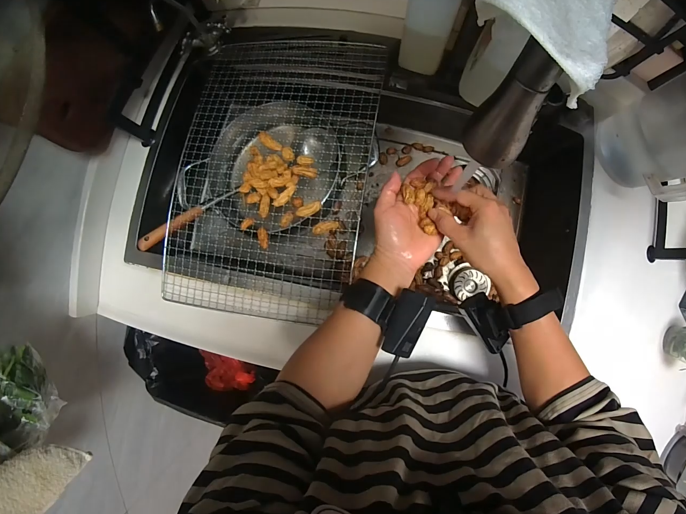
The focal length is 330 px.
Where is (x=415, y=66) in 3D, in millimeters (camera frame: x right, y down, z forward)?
(97, -292, 433)

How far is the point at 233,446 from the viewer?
0.733 ft

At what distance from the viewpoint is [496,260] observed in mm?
308

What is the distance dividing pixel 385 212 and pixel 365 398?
0.213 meters

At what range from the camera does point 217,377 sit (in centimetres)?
60.4

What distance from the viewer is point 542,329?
11.17 inches

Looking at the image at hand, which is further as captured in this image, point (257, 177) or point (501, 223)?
point (257, 177)

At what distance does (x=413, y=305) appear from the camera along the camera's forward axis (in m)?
0.322

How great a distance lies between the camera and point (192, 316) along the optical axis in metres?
0.453

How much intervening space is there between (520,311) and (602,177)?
34.7cm

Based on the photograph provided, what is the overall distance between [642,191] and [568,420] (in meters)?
0.475

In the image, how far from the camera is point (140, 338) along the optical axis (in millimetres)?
577

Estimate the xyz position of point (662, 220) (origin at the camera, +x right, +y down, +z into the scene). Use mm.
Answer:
(576, -91, 388)

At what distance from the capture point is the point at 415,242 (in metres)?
0.373

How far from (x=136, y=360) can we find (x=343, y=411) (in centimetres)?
54.0

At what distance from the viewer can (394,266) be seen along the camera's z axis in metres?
0.362

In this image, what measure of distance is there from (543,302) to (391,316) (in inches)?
6.28

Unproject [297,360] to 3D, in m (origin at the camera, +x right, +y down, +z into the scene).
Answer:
(-0.048, 0.104, 0.324)

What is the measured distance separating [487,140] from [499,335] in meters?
0.219

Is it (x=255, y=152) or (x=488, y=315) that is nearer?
(x=488, y=315)
